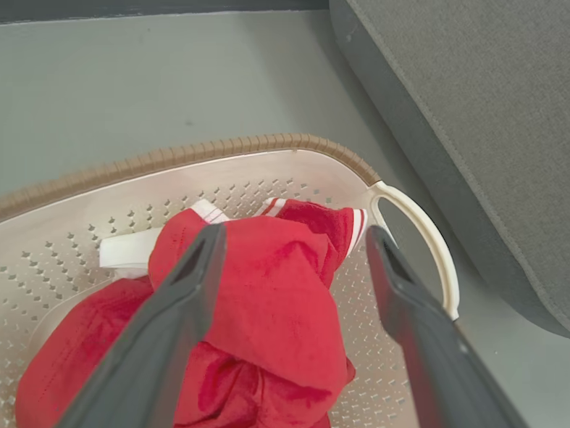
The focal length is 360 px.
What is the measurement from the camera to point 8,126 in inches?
12.70

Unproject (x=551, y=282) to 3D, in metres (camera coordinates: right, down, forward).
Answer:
(0.260, 0.067, 0.325)

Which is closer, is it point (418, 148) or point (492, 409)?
point (492, 409)

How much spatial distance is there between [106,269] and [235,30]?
36.8cm

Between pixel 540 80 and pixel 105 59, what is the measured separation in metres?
0.429

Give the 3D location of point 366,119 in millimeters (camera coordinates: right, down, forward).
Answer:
(118, -135, 502)

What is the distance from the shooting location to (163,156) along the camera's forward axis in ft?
0.680

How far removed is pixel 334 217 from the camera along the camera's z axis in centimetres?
26.7

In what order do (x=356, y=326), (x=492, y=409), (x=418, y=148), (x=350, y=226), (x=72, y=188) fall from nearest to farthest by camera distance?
1. (x=492, y=409)
2. (x=72, y=188)
3. (x=350, y=226)
4. (x=356, y=326)
5. (x=418, y=148)

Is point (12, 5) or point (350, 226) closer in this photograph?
point (350, 226)

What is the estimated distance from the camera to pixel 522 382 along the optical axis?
44.0cm

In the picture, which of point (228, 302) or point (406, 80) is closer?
point (228, 302)

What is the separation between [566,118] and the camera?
0.908 feet

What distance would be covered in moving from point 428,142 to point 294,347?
0.971 feet

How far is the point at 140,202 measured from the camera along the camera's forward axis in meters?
0.223

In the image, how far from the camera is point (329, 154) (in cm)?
26.9

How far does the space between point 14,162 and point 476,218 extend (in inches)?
18.06

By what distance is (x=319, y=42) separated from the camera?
1.724ft

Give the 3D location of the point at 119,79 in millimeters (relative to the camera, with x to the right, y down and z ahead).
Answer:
(-179, -147, 385)

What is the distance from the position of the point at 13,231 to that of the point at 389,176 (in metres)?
0.414

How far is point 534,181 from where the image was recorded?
310mm

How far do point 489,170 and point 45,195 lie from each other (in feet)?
1.192

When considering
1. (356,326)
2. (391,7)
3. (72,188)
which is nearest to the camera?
(72,188)
